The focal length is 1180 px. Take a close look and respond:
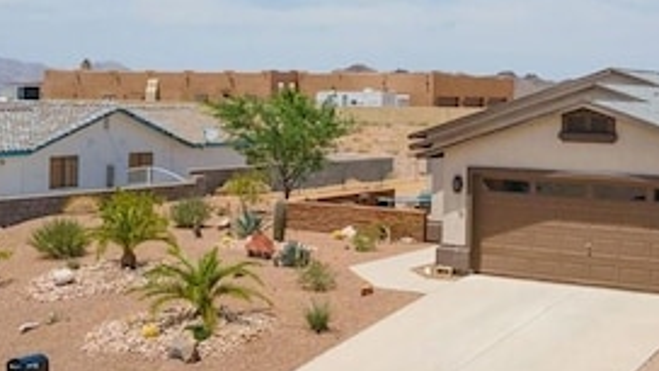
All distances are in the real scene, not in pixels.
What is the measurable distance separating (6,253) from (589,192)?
455 inches

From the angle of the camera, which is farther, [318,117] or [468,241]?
[318,117]

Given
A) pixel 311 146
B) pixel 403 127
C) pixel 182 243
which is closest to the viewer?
pixel 182 243

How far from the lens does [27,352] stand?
59.1ft

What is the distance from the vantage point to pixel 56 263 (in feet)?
78.9

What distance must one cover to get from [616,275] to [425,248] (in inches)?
243

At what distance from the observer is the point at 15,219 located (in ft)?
109

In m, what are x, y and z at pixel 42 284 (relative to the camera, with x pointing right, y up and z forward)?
(-5.26, -1.81, 21.70)

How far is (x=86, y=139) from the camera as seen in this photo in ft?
132

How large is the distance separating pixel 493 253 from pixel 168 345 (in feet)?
26.0

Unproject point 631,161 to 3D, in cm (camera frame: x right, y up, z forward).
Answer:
(555, 45, 2177)

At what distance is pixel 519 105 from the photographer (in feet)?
74.7

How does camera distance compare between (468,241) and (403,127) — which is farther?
(403,127)

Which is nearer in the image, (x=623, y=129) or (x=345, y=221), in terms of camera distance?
(x=623, y=129)

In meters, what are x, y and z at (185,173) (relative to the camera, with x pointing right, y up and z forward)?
(-5.49, 0.47, 44.94)

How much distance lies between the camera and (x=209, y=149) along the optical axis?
46549 millimetres

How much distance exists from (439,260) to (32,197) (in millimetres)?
15115

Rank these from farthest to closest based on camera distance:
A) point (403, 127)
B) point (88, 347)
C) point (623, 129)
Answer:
point (403, 127) > point (623, 129) > point (88, 347)

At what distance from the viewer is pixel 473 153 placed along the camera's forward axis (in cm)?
2345

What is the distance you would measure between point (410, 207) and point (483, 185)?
350 inches

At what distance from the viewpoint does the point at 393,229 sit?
1119 inches

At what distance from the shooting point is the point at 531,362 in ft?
55.8

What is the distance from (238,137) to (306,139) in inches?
110
